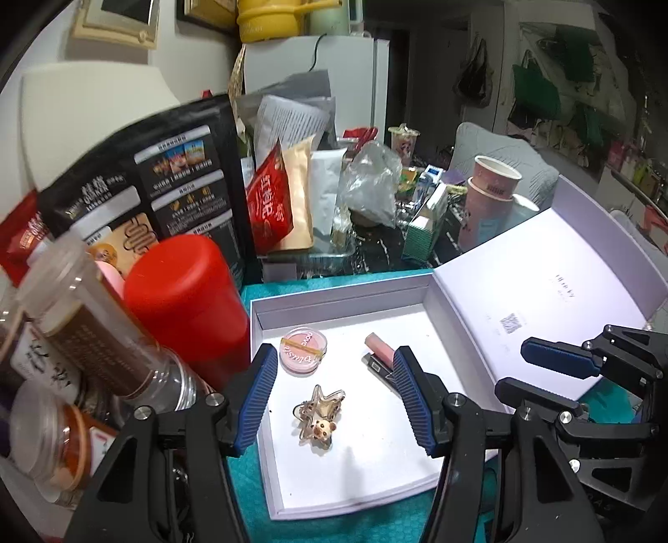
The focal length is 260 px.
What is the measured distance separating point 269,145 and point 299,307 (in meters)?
0.324

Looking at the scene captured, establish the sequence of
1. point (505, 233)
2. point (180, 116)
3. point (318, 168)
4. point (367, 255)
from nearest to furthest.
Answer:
1. point (180, 116)
2. point (505, 233)
3. point (318, 168)
4. point (367, 255)

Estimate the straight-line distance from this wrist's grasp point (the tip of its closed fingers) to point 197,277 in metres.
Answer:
0.116

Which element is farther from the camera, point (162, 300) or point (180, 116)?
point (180, 116)

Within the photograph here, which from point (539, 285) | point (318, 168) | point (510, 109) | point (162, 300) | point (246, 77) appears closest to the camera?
point (162, 300)

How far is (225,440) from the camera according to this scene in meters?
0.062

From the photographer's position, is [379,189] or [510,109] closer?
[379,189]

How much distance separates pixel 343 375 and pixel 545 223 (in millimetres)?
336

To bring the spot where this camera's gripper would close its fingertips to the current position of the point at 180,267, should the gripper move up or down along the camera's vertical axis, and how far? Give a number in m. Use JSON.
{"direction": "up", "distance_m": 0.047}

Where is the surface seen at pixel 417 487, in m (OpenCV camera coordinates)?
(0.077, 0.184, 0.167)

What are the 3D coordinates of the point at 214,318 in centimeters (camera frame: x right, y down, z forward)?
(-9.7, 3.0, 19.4)

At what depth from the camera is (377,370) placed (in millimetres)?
264

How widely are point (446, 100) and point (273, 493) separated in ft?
9.988

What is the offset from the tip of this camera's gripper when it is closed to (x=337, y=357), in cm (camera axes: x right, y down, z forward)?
(0.5, 5.0, 15.4)

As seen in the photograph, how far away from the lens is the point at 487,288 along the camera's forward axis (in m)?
0.254

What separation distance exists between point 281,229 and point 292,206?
0.047m

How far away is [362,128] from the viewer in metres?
0.666

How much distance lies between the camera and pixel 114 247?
186 mm

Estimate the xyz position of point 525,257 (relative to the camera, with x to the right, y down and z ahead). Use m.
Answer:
(0.235, -0.031, 0.247)

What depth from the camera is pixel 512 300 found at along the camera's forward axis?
230mm

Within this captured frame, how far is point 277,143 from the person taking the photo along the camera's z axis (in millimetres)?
320

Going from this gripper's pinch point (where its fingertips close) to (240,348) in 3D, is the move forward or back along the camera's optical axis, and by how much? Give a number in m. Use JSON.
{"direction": "forward", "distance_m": 0.104}

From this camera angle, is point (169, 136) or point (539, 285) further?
point (539, 285)

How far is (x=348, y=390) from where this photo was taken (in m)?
0.256

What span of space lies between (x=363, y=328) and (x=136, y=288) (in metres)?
0.252

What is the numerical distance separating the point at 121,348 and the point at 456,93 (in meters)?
2.603

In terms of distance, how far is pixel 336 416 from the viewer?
0.236 m
